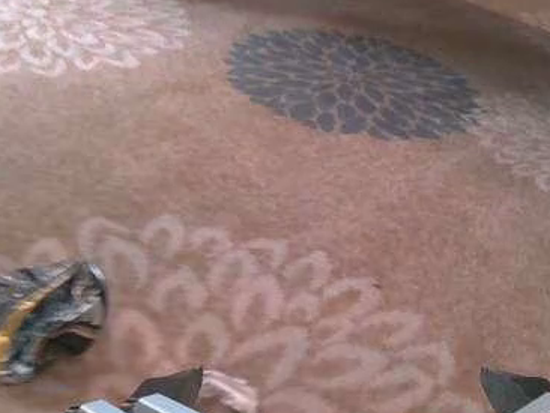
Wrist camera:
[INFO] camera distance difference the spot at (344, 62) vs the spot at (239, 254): 40 centimeters
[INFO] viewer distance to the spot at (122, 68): 80 centimeters
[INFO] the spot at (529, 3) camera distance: 138 centimeters
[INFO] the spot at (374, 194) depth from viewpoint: 62 centimeters
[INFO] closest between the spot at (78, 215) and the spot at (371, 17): the spot at (78, 215)
